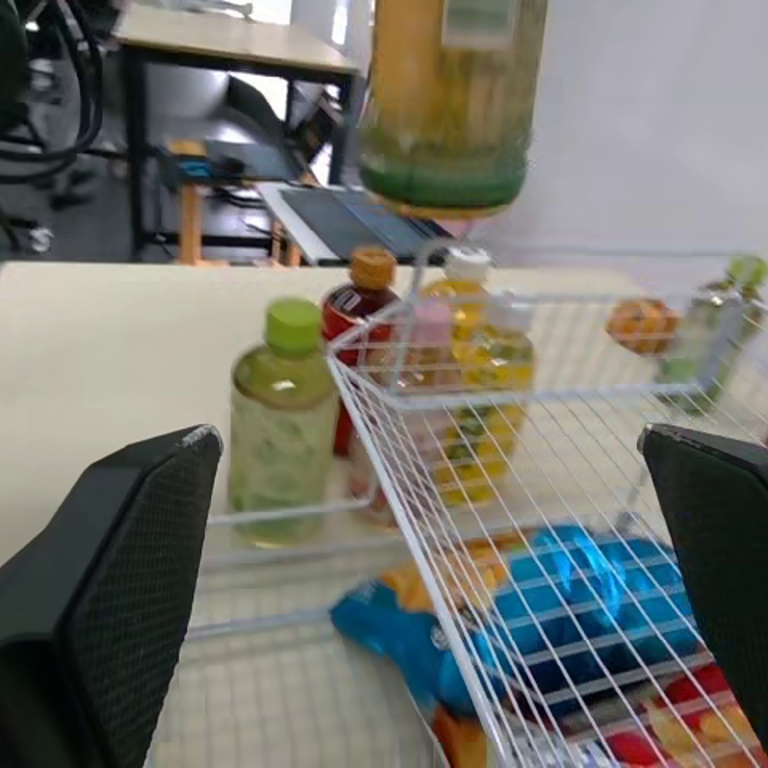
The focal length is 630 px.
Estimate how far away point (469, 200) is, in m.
0.203
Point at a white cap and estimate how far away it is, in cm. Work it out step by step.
Location: (468, 263)
Edges: (447, 260), (490, 266)
Apparent size = sqrt((490 - 447)**2 + (266 - 260)**2) = 43 px
Actual size ~ 3.0 cm
Depth = focal length * actual size / apparent size = 630 * 3.0 / 43 = 44.0 cm
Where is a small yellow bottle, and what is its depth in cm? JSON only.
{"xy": [500, 364], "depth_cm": 39.2}
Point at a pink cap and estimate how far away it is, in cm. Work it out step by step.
Location: (432, 327)
Edges: (432, 301), (432, 344)
Apparent size = 344 - 301 = 43 px
Actual size ~ 2.5 cm
Depth = focal length * actual size / apparent size = 630 * 2.5 / 43 = 36.6 cm
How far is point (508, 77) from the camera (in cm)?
18.6
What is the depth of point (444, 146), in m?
0.194
